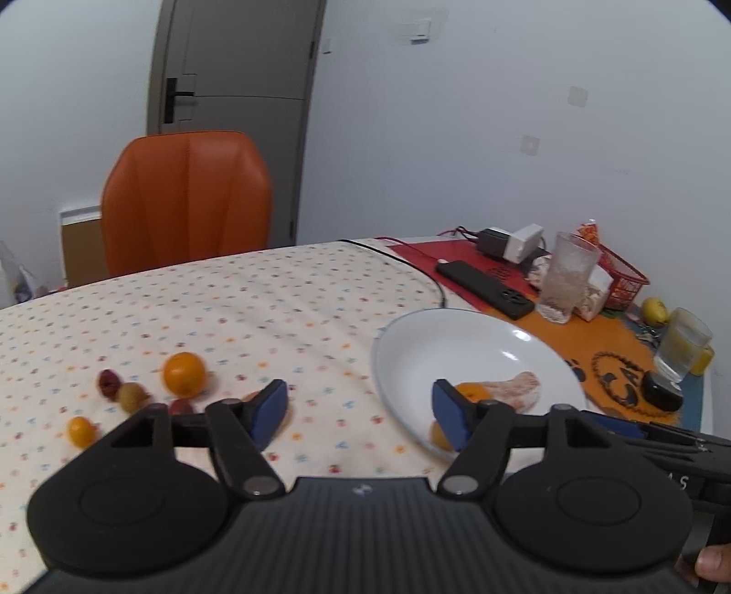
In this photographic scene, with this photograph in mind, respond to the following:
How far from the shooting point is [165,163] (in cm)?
76.0

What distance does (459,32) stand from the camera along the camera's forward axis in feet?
2.707

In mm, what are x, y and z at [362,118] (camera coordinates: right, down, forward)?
(4, -826, 1339)

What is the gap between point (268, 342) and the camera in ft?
1.087

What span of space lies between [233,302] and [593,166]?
83.9cm

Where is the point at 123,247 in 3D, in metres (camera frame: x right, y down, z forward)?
(-0.622, -0.150, 0.718)

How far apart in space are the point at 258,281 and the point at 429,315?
0.229m

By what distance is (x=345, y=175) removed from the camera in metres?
1.527

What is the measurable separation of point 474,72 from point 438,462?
108.6 centimetres

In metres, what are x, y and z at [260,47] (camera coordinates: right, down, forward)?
(-0.532, -1.352, 1.344)

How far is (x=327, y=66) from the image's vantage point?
1.464m

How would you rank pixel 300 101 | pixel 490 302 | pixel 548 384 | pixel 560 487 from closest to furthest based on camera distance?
1. pixel 560 487
2. pixel 548 384
3. pixel 490 302
4. pixel 300 101

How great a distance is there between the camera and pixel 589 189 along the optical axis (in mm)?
670

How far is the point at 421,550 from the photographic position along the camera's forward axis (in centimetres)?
4.3

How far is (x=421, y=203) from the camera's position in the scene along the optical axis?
1172 mm

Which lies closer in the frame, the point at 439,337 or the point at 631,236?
the point at 439,337

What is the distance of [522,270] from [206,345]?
58.5cm

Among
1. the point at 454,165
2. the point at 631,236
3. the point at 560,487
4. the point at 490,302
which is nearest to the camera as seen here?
the point at 560,487

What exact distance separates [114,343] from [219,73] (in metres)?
1.654

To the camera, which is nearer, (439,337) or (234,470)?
(234,470)

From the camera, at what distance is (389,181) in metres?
1.293

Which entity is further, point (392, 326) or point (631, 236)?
point (631, 236)

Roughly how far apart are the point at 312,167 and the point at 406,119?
0.789 meters
